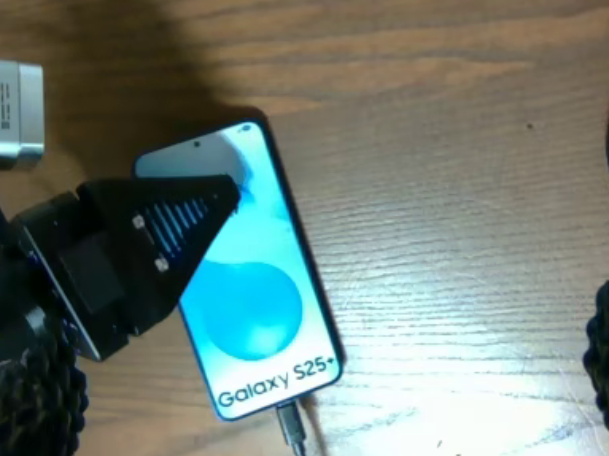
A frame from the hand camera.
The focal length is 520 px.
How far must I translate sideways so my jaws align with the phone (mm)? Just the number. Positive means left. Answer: 36
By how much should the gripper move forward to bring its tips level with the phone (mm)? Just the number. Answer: 157
